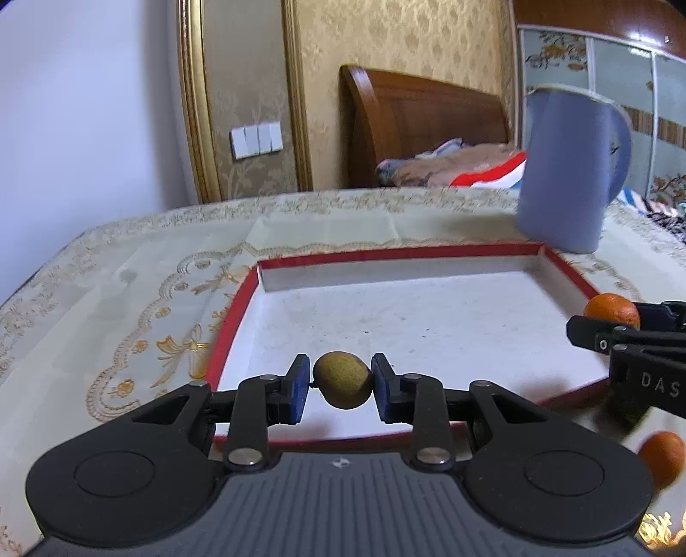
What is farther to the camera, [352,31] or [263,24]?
[352,31]

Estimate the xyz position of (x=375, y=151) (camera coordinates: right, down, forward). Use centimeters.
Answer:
(13.6, -50.6, 114.1)

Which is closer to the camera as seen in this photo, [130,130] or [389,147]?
[130,130]

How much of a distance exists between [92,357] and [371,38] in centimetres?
148.9

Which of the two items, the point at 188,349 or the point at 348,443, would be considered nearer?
the point at 348,443

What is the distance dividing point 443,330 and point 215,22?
99.1 cm

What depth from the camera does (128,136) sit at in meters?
0.686

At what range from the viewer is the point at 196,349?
24.8cm

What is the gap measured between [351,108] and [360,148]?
0.186 meters

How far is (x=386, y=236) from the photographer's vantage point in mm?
427

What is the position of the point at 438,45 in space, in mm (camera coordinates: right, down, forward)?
(572, -1394, 1417)

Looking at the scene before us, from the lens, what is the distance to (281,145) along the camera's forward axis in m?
0.971

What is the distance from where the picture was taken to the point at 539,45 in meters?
2.226

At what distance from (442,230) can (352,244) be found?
13.5 centimetres

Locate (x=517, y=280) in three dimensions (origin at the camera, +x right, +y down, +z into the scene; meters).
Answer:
(0.193, -0.005, 0.311)

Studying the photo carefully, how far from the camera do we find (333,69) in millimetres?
1040

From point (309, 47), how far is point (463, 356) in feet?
3.853

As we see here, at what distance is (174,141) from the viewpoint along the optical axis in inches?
31.39

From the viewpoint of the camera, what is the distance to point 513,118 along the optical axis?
248.7 centimetres

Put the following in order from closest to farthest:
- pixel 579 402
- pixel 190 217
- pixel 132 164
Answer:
pixel 579 402, pixel 190 217, pixel 132 164

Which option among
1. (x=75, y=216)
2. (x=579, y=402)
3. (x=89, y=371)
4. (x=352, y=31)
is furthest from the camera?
(x=352, y=31)

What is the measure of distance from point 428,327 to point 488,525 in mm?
231

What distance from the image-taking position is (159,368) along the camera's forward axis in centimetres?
23.5
